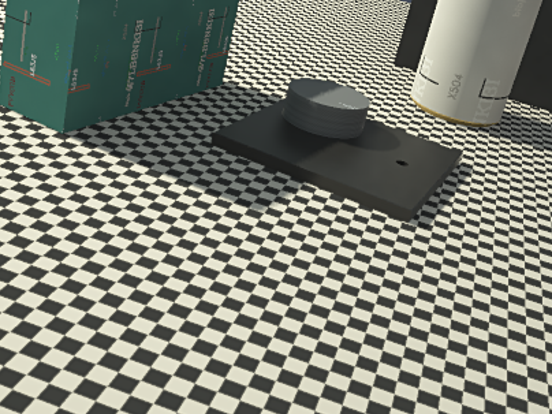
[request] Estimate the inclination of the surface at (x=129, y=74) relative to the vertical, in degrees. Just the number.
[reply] 0
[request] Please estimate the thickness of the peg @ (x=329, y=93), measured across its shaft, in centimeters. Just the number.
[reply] 5.4
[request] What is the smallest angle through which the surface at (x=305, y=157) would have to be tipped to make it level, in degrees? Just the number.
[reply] 0
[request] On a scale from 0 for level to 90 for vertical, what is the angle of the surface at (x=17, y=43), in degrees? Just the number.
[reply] 90
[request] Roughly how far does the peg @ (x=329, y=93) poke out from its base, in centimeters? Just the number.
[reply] 2.0
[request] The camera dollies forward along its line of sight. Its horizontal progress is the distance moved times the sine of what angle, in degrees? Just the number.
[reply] 65
